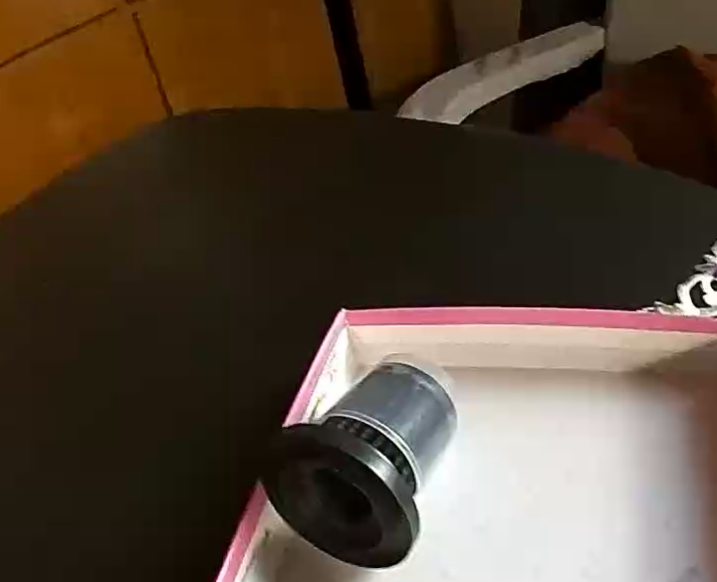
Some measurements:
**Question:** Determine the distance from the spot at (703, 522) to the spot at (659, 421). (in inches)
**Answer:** 2.0 inches

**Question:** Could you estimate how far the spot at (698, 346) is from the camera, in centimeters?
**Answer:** 22.7 centimeters

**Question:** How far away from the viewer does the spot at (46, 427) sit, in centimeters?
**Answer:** 30.9 centimeters

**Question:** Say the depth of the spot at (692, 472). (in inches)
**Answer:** 7.7 inches

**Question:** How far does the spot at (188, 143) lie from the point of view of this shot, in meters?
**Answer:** 0.651 meters

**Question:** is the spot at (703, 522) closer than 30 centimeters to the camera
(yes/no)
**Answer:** yes

